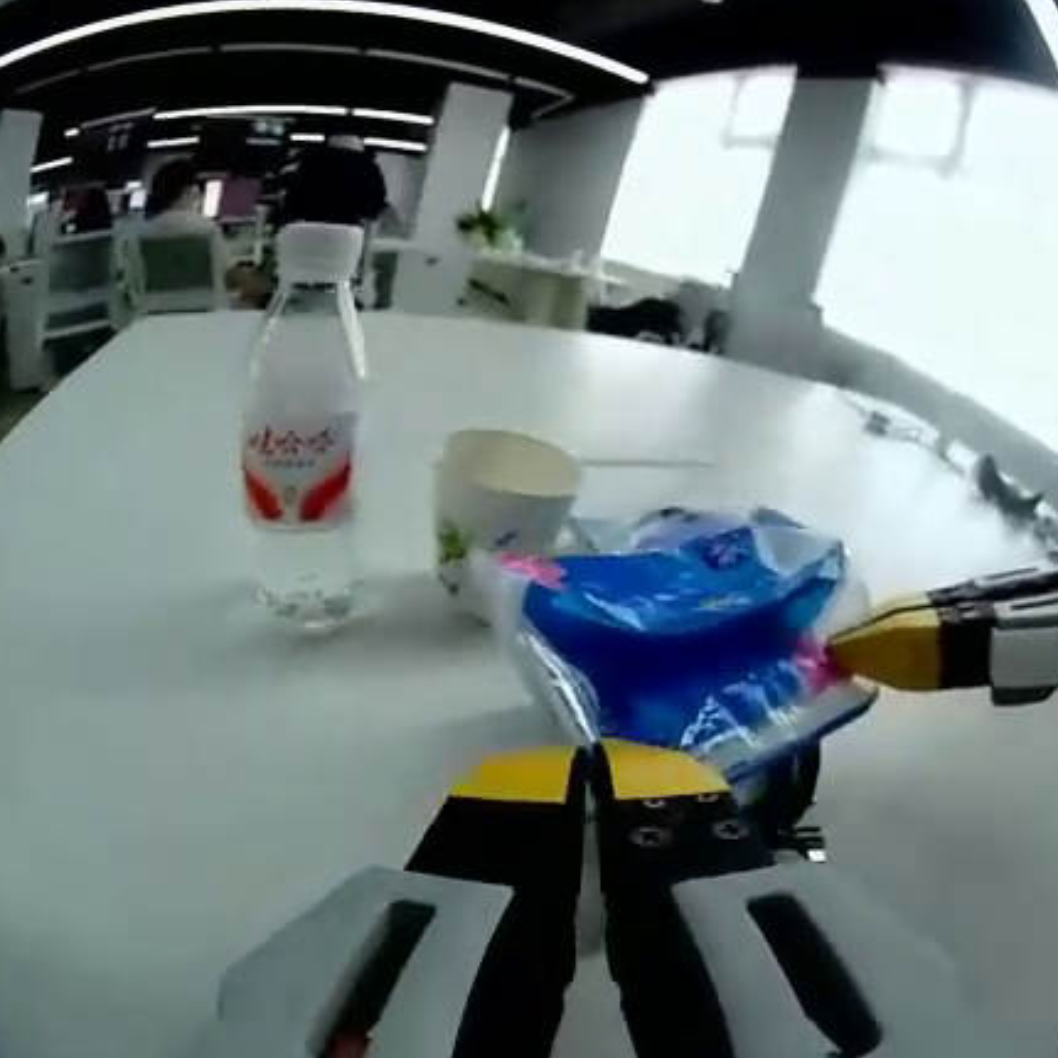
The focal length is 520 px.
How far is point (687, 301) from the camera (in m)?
2.779
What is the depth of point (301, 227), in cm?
14.3
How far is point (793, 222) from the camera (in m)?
2.518
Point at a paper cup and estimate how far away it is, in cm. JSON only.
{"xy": [513, 508], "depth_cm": 22.0}
